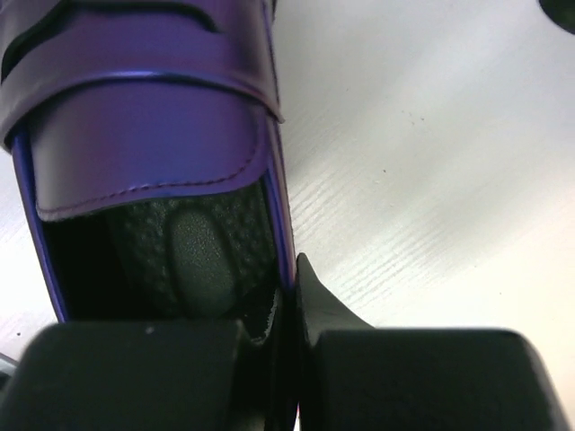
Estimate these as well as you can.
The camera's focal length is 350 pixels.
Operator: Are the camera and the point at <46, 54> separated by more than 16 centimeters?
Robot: Nope.
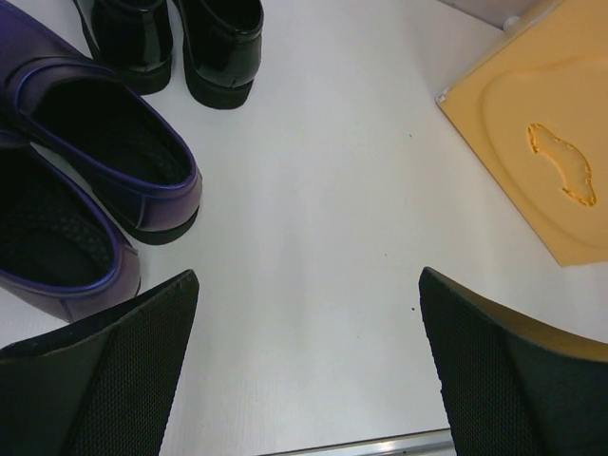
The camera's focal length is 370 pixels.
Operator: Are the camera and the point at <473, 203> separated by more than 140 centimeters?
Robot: Nope.
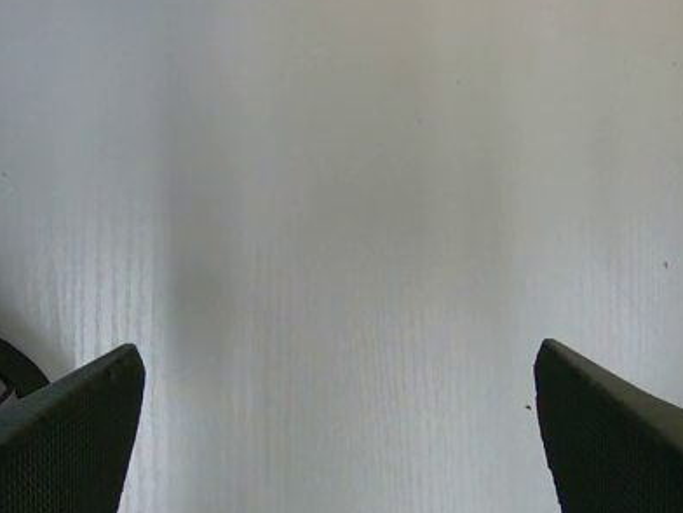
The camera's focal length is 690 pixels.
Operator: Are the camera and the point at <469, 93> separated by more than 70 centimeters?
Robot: Nope.
